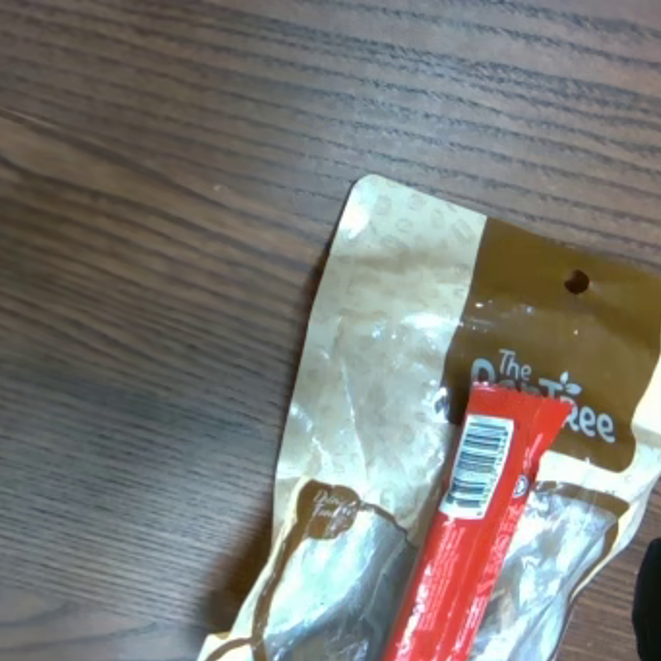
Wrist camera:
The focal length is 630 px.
Q1. Relative to the brown-and-white snack pouch, is the camera's pointing error a leftward one?
A1. Yes

Q2. Would shoving the brown-and-white snack pouch leftward bring it closer to the middle of the picture?
A2. Yes

